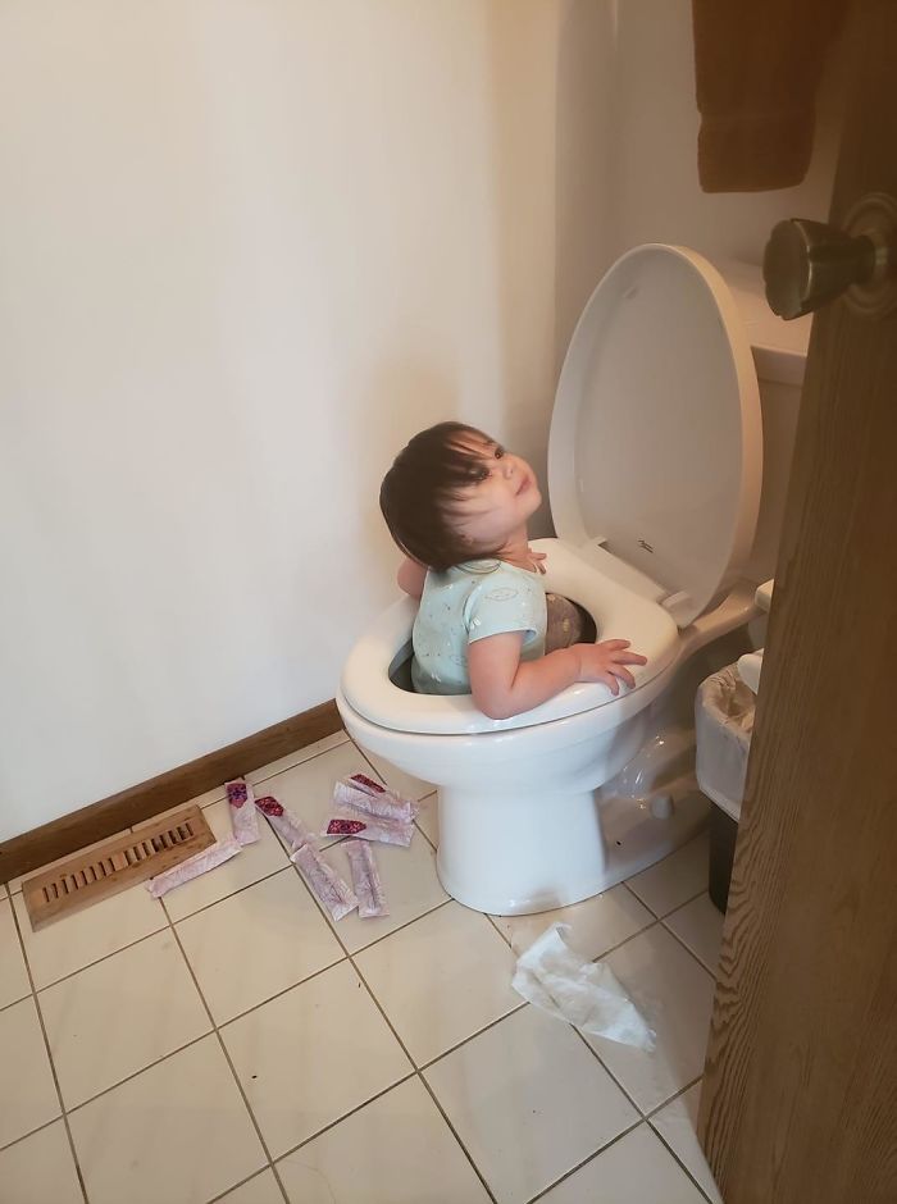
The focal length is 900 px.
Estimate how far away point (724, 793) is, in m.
1.053
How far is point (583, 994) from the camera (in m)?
1.189
